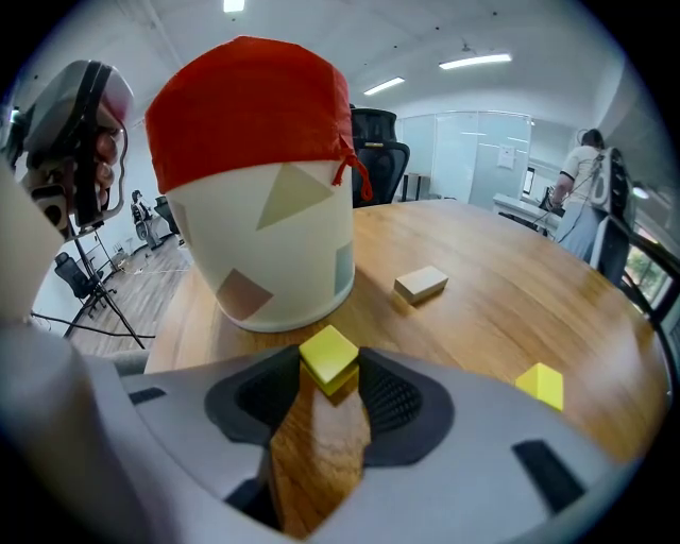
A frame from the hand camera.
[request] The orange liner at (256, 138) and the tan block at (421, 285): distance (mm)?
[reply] 185 mm.
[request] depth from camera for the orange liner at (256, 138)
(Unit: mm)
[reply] 60 mm.
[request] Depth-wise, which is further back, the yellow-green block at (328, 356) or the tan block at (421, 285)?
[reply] The tan block.
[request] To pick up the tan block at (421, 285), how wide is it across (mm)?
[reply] 35 mm.
